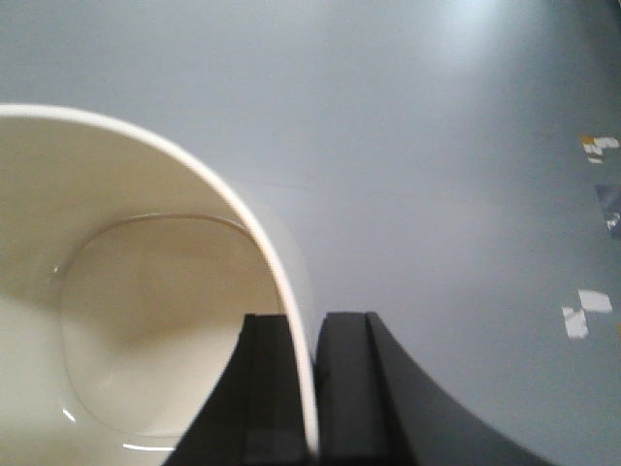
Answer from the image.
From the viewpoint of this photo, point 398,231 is 134.6 centimeters away.
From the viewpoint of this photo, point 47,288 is 18.0 centimeters away.
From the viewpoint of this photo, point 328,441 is 8.0 centimeters away.
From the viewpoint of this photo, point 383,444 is 7.9 centimeters away.
